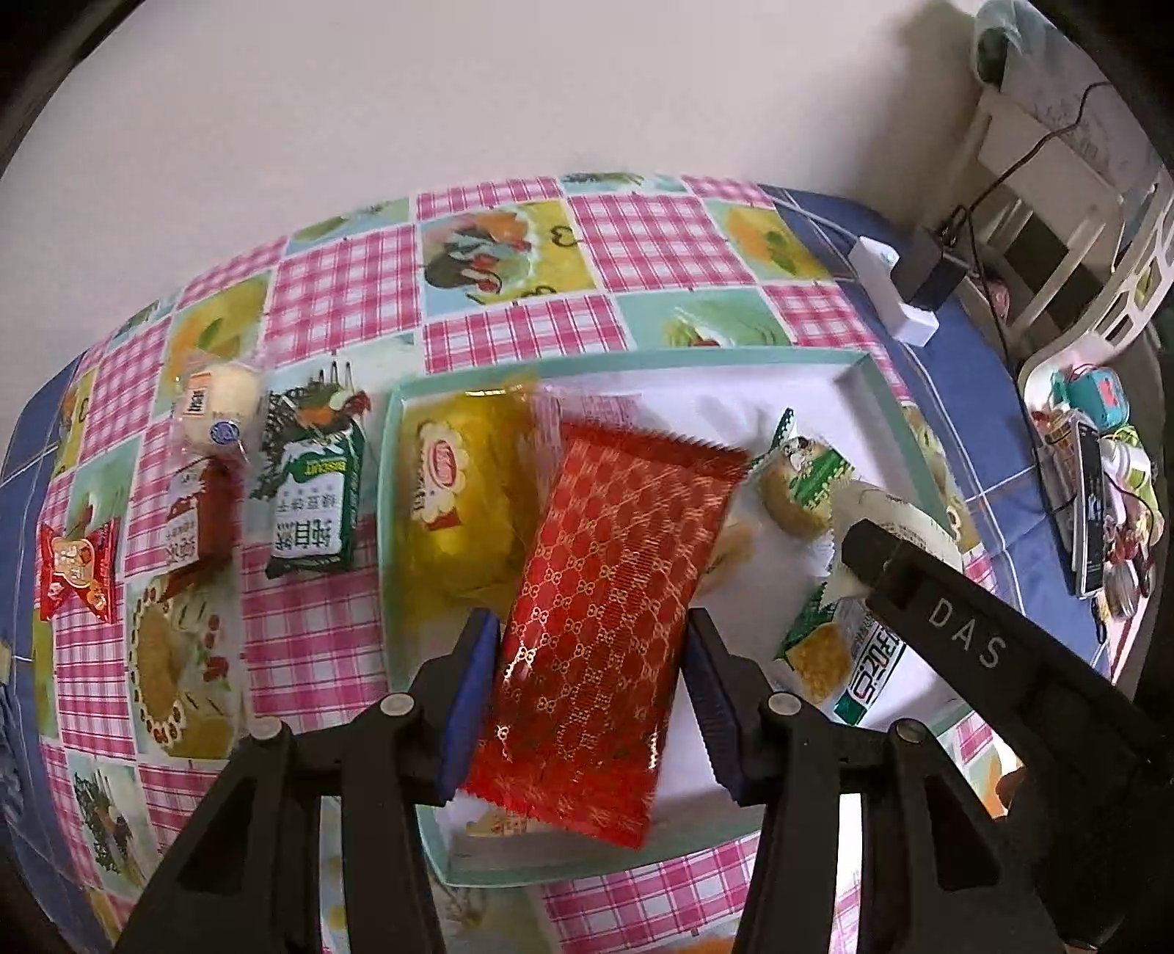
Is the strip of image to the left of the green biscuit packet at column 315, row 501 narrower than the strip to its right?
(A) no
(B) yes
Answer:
B
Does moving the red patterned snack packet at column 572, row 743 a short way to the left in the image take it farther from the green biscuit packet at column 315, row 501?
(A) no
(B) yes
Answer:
A
